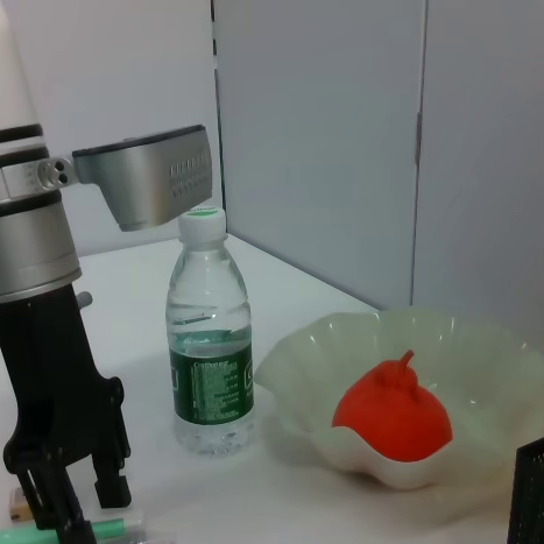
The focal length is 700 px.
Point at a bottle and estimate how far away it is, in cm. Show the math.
Pixel: (210, 334)
Opposite edges: (168, 333), (250, 328)
Size in pixels = √((250 - 168)² + (333 - 328)²) = 82 px
Real size ≈ 5.8 cm
Depth = focal length × real size / size in pixels = 700 × 5.8 / 82 = 49.5 cm
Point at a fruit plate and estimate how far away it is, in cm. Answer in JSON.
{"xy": [502, 393], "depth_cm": 54.3}
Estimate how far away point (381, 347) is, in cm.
59.9
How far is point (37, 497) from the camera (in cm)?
39.0
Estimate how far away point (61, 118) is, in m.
0.877
